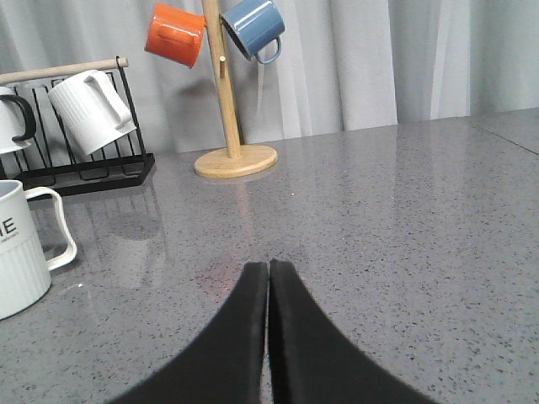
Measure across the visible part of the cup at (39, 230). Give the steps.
Real size ≈ 9.9 cm
Endpoints: (39, 187), (39, 300)
Size in pixels = 300 - 187 = 113 px
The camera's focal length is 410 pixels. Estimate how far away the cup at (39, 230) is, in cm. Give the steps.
Distance from the camera = focal length × real size / size in pixels = 410 × 9.9 / 113 = 35.9 cm
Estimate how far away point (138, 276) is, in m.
0.362
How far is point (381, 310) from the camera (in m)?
0.286
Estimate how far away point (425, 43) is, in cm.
67.1
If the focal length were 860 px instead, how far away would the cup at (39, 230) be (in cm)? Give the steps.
Distance from the camera = focal length × real size / size in pixels = 860 × 9.9 / 113 = 75.3 cm
